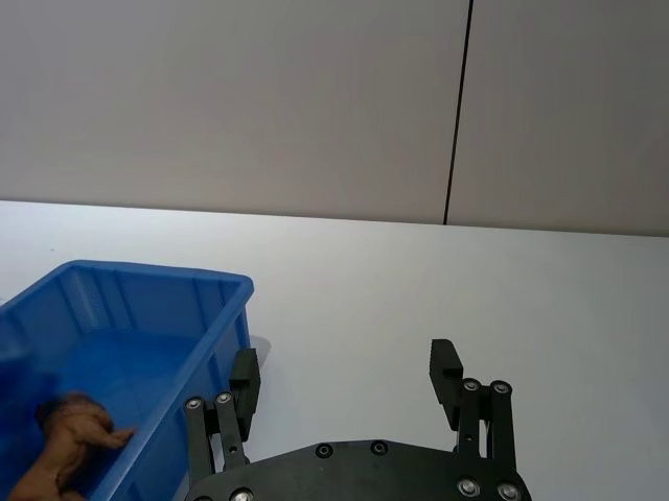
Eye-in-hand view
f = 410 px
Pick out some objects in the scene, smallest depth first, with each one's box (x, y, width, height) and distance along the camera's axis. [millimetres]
- brown toy figure: [8, 392, 126, 109]; 252 mm
- blue plastic bin: [0, 261, 253, 240]; 371 mm

